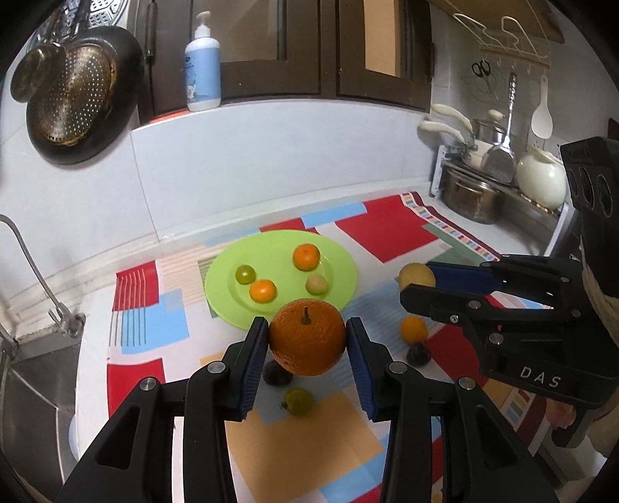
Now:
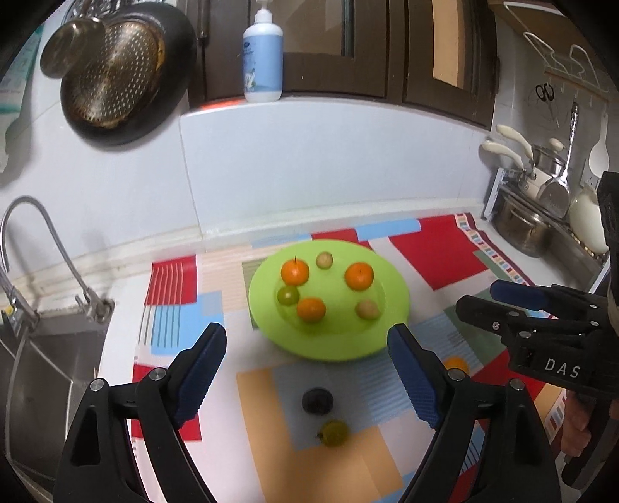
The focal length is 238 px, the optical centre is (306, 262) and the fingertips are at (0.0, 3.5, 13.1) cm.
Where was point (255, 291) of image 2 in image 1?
[211, 285]
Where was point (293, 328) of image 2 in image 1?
[247, 310]
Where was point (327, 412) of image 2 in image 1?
[288, 382]
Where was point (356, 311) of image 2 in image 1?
[306, 288]
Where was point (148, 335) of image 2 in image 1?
[118, 337]
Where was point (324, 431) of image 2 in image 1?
[287, 401]
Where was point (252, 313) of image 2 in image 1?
[210, 303]
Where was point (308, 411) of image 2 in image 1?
[269, 383]
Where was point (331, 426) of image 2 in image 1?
[293, 395]
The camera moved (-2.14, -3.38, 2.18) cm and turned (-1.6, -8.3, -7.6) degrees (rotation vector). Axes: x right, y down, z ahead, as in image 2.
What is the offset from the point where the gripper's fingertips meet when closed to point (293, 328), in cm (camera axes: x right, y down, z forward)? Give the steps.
In image 1: (247, 310)
Lens distortion: small
Without the rotation = (247, 310) rotated by (1.6, 8.3, 7.6) degrees = (278, 296)
Shift in y = 296 - 328 = -32 px
Pixels from centre = 296 - 262 = 34 px
Depth = (focal length × move down - pixels from centre × move ahead) / shift = (238 × (-3.38) - 34 × 2.18) / (-32) = (-804.44 - 74.12) / (-32) = -878.56 / (-32) = 27.5 cm
Right of the camera ≈ -1.6 cm
Down from the camera ≈ 7.8 cm
From the fingertips = (right, down, depth) - fingertips = (-1.6, 7.8, 27.5) - (0.0, 3.5, 13.1) = (-1.6, 4.3, 14.4) cm
Between the fingers? no
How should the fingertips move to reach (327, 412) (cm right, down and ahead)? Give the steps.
In image 1: (288, 382)
Lens distortion: too large to triangulate
Depth ≈ 19.6 cm
Right of the camera ≈ 2.0 cm
Down from the camera ≈ 14.4 cm
From the fingertips = (right, down, depth) - fingertips = (2.0, 14.4, 19.6) - (0.0, 3.5, 13.1) = (2.0, 10.9, 6.5) cm
Between the fingers? no
